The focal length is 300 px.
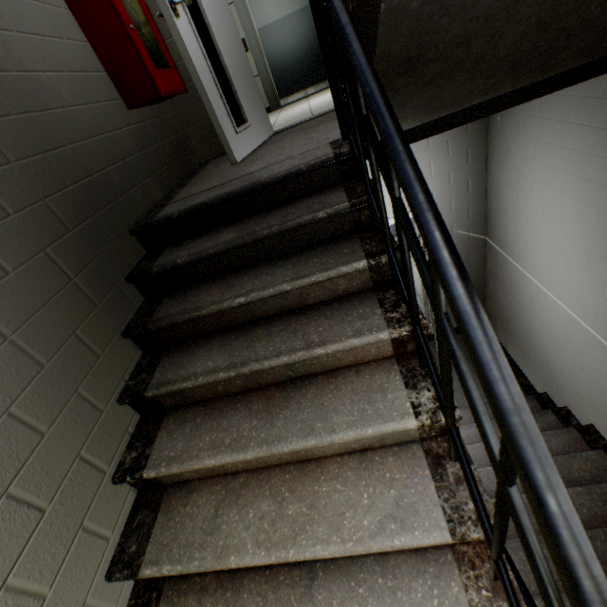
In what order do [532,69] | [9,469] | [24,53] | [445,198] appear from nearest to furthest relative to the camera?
1. [9,469]
2. [532,69]
3. [24,53]
4. [445,198]

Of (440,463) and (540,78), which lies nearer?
(440,463)

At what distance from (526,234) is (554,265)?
45 centimetres

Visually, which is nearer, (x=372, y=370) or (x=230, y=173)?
(x=372, y=370)

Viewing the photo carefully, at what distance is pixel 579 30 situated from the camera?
108 cm

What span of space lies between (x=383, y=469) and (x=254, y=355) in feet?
2.34

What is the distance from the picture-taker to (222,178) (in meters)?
2.19

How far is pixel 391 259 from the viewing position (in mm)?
1242

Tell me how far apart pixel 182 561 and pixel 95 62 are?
293cm

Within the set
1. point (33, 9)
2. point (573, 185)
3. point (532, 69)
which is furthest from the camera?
point (573, 185)

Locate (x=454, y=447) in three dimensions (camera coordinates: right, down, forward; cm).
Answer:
(48, 46, 97)

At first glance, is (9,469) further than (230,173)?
No

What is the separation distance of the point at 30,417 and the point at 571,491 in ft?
11.1

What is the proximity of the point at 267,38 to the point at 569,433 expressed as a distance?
10.3m

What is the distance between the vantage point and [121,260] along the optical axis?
1788 mm

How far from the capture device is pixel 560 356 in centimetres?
306

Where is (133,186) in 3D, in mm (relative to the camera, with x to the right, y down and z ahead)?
(-1167, -803, 2080)

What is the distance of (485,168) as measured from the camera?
3438 mm

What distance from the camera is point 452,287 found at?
0.52 meters

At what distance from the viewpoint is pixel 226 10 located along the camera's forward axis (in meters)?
2.52

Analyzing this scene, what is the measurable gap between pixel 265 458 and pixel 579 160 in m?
2.85

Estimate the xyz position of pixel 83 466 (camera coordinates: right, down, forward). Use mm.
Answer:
(-912, 676, 1261)

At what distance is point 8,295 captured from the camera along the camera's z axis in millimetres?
1162
